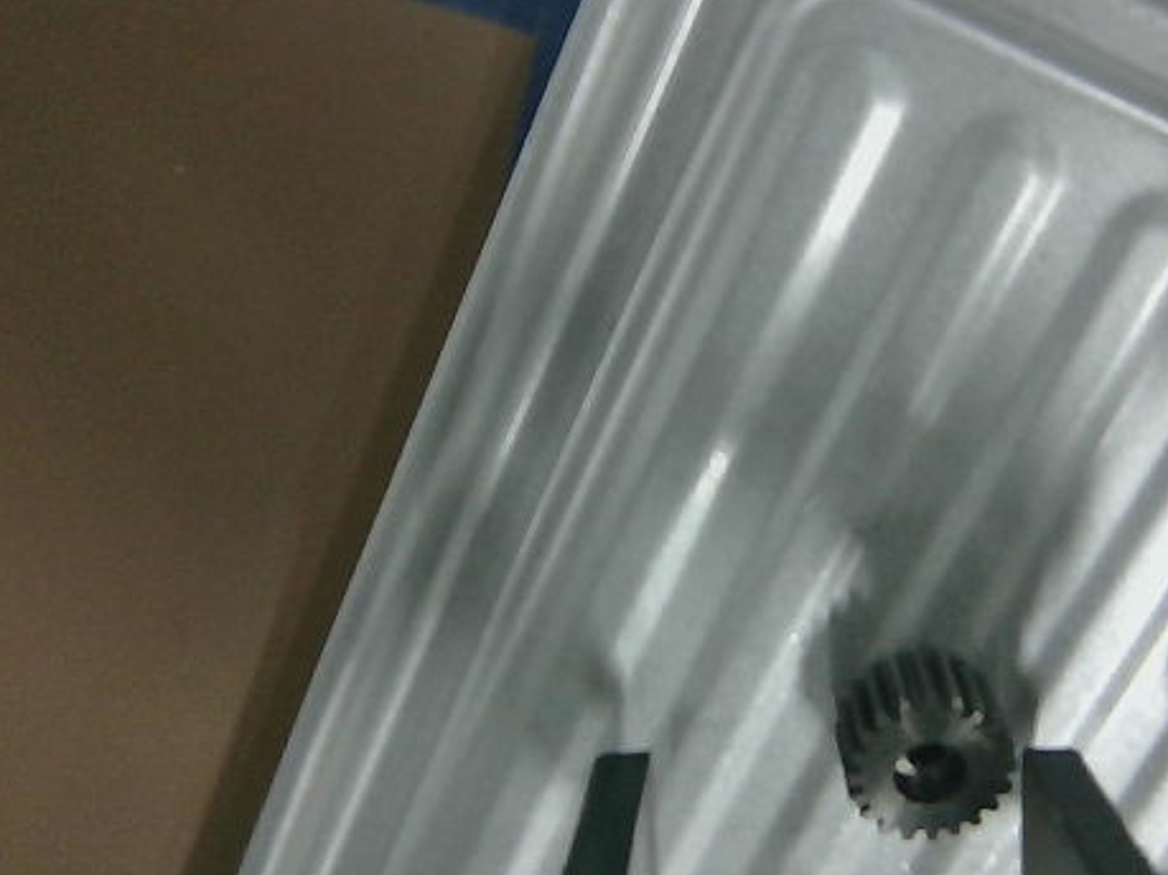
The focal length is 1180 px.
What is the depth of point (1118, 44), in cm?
13.0
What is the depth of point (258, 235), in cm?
14.2
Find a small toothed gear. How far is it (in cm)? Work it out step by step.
Position in the image: (927, 746)
Endpoints: (885, 659), (957, 827)
Apparent size = sqrt((957 - 885)^2 + (827 - 659)^2) = 183 px
Real size: about 2.2 cm
Depth = focal length * real size / apparent size = 1180 * 2.2 / 183 = 14.2 cm
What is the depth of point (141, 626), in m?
0.158
